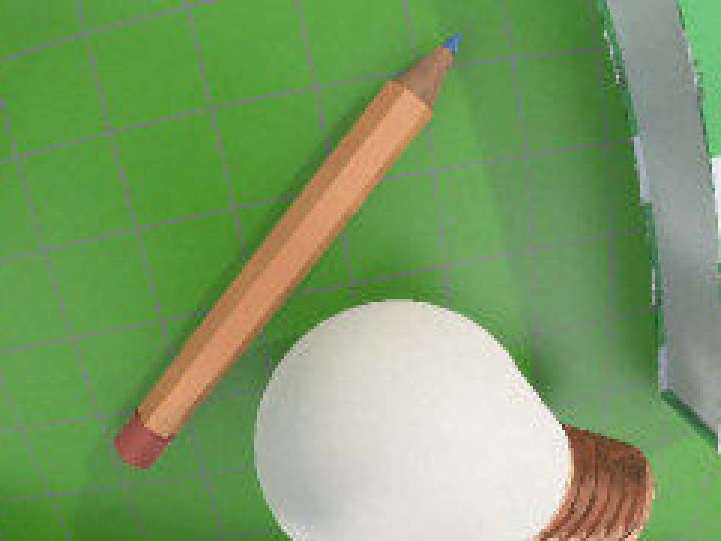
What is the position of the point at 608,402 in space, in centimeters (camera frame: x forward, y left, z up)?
(15.4, -6.5, -3.2)

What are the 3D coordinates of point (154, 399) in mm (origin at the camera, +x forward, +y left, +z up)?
(126, 43, -27)

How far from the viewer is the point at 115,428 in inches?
5.29

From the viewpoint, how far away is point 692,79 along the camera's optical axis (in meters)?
0.105

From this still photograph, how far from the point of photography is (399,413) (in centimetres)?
9.2

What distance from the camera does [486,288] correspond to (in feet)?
0.453

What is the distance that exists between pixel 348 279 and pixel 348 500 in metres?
0.052

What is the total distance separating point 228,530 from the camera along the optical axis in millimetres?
148

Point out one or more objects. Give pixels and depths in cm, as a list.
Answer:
- bulb (432, 452): 9.1 cm
- pencil (285, 255): 11.8 cm

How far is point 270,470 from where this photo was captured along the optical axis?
10.1 centimetres

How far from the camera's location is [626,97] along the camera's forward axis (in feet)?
0.423

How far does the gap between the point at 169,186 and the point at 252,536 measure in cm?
9.0

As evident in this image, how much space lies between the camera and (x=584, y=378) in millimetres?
150
